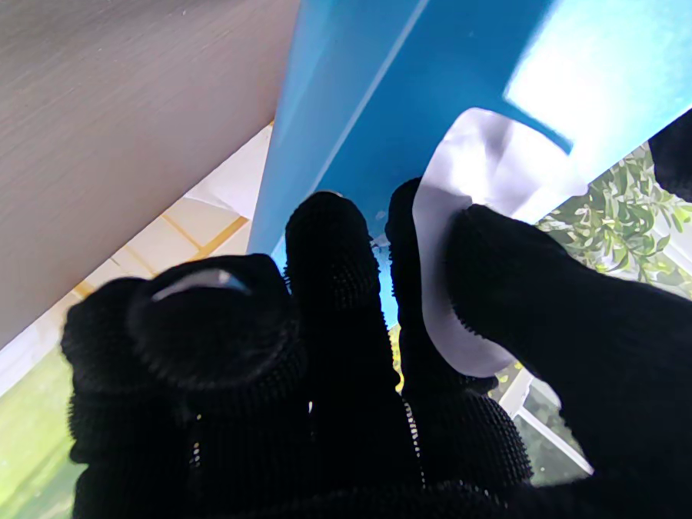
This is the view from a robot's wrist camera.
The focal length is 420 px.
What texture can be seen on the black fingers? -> The black fingers have a ribbed, knitted-looking texture.
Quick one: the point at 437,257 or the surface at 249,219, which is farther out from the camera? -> surface at 249,219
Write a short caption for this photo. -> Black-covered fingers hold a thin white piece beside a shiny blue surface.
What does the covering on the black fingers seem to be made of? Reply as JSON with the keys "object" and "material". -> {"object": "covering on the black fingers", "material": "knitted fabric"}
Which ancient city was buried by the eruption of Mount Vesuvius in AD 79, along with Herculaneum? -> The Roman city of Pompeii was buried by that eruption.
